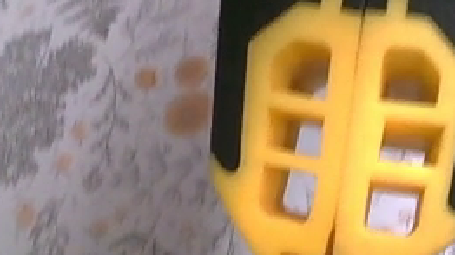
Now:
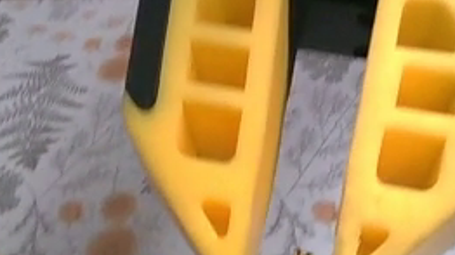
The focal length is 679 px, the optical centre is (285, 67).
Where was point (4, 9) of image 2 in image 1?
out of view
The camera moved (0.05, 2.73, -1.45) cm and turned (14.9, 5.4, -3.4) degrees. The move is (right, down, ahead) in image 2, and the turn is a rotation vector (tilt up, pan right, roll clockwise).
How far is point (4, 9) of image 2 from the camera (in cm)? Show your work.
Same point in image 1: out of view, so can't triangulate
Depth ≈ 78.0 cm
